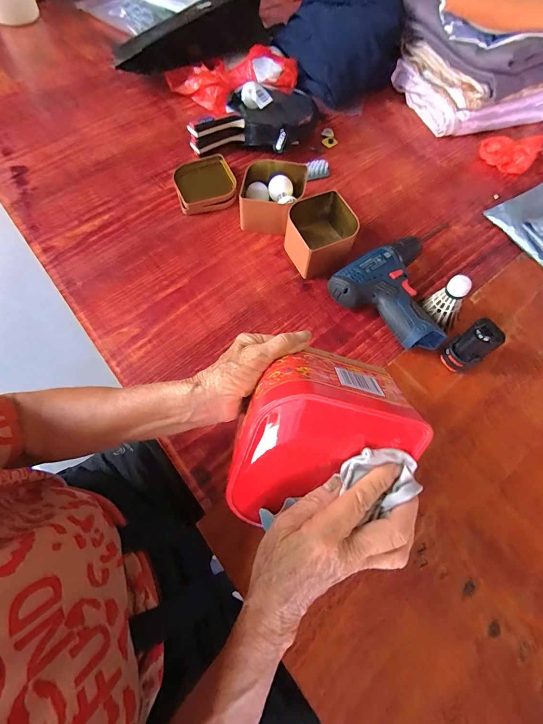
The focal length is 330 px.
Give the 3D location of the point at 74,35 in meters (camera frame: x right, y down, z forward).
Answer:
(-0.482, -0.796, 0.797)

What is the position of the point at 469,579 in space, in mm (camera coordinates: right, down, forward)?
(207, 228, 350)

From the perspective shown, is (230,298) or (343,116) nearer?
(230,298)

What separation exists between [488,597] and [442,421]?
0.605ft

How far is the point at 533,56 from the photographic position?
56.7cm

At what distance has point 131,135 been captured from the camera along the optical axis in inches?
24.76

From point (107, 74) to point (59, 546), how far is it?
890mm

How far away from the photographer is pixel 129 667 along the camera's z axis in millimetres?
254

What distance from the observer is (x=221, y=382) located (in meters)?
0.281

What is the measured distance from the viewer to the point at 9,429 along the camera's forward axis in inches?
10.54

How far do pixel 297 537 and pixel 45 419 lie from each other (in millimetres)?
240

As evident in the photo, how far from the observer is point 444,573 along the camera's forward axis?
351 mm

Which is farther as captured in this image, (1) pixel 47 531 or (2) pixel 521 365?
(2) pixel 521 365

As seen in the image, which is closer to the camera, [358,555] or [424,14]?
[358,555]

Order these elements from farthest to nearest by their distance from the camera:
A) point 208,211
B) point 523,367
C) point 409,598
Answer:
1. point 208,211
2. point 523,367
3. point 409,598

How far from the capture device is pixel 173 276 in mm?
505

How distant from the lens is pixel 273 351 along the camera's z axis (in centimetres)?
29.0

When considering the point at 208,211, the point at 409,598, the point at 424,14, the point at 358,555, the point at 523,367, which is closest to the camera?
the point at 358,555

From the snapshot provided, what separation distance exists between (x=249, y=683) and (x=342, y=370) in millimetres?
238

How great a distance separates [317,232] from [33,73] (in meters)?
0.716

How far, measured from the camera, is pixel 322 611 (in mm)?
333

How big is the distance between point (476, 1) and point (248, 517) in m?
0.898

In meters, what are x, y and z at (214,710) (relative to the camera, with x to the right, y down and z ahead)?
(-0.040, 0.243, 0.231)
